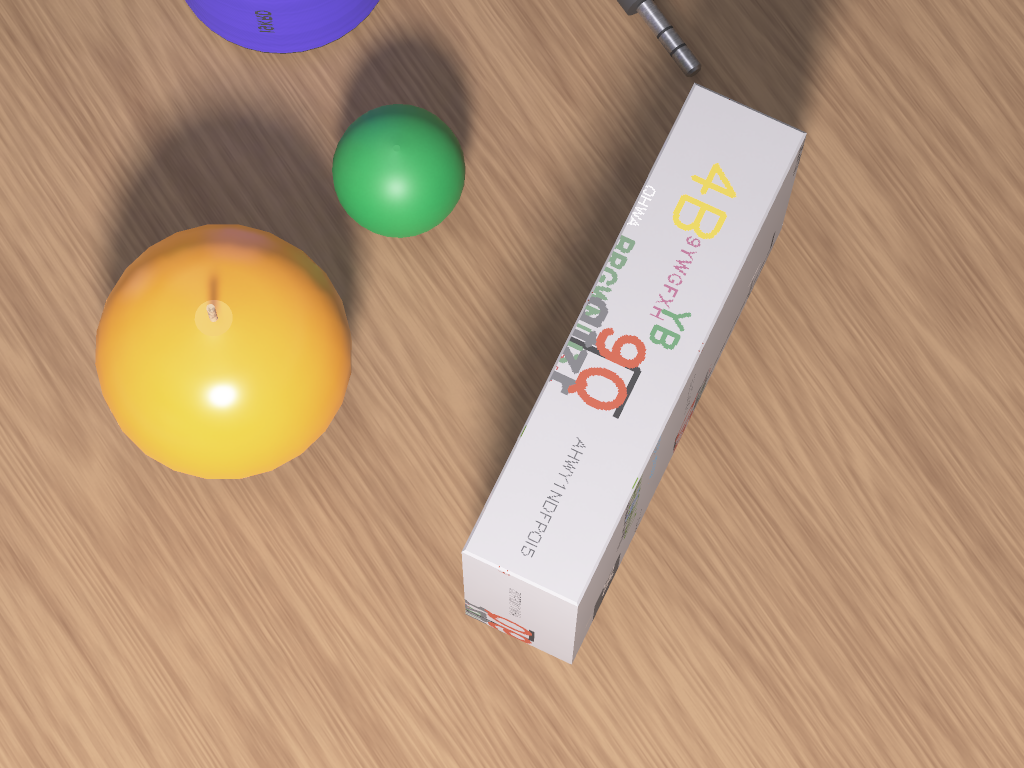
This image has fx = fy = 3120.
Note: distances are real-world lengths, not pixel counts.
how far is it pixel (739, 119) to pixel (653, 189) Answer: 1.3 inches
What's the depth of the plug near (664, 34) in this frame? Answer: 40.5 inches
Quick one: depth of the ball near (398, 170)? Answer: 38.6 inches
Tell me how far into the scene the box near (630, 374) sits, measured from the camera. Answer: 35.9 inches
Can you tell how far pixel (653, 189) is from the camera? Answer: 36.5 inches
Check: pixel (677, 723) nearer than 90 inches to camera? Return a boolean. Answer: true
